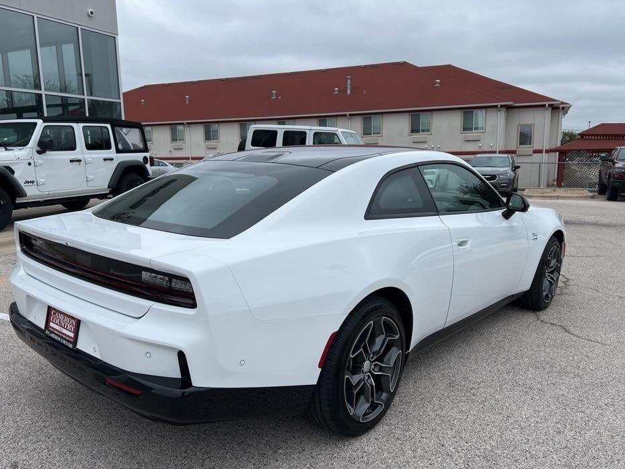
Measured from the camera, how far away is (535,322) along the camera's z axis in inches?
187

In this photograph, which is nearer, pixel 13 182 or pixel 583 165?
pixel 13 182

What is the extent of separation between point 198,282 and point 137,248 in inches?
17.4

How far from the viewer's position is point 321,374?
8.58 feet

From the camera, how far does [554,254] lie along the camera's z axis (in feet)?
16.6

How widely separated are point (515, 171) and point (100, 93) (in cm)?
1497

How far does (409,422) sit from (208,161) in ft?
7.24

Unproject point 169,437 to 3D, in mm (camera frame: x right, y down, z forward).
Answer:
(-779, 1109, 2874)

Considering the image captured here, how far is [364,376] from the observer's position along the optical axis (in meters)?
2.89

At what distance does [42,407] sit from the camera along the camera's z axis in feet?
10.3

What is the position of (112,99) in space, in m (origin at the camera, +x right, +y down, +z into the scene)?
(-6.01, -4.05, 15.77)

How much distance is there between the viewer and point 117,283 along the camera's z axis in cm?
244

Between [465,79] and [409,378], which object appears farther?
[465,79]

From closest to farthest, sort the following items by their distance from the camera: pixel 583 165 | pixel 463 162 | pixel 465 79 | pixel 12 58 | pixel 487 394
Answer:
pixel 487 394
pixel 463 162
pixel 12 58
pixel 583 165
pixel 465 79

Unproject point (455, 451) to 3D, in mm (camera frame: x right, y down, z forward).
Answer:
(744, 1125, 2768)

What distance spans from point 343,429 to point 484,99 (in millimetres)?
31178

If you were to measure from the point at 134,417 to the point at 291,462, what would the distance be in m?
1.02

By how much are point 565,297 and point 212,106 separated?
35.3m

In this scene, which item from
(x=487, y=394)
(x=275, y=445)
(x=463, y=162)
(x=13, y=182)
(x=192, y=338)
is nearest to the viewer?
(x=192, y=338)

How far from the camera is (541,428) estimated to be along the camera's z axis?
2.99 metres

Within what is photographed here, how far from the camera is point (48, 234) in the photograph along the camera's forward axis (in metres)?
2.82

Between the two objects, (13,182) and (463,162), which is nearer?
(463,162)

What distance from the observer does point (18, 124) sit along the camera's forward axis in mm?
9467
